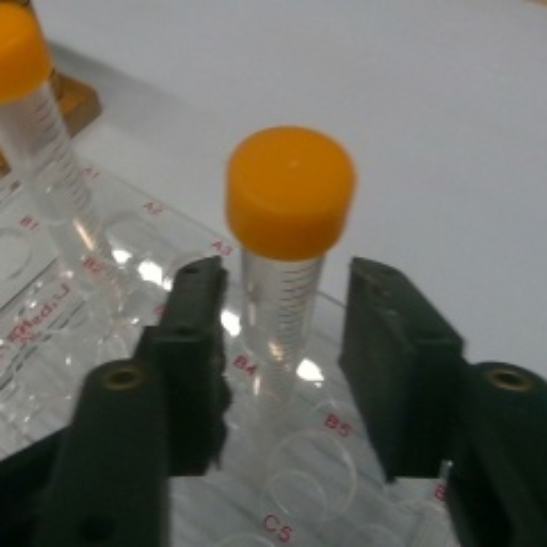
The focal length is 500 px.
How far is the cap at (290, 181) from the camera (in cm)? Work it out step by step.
True span ≈ 2.2 cm
Edges: (283, 259), (296, 128)
Span in the image = √((296 - 283)² + (259 - 128)²) = 132 px
Distance = focal length · true span / span in the image = 500 · 2.2 / 132 = 8.3 cm
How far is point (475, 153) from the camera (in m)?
0.253
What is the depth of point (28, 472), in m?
0.064
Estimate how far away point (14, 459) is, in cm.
6.5
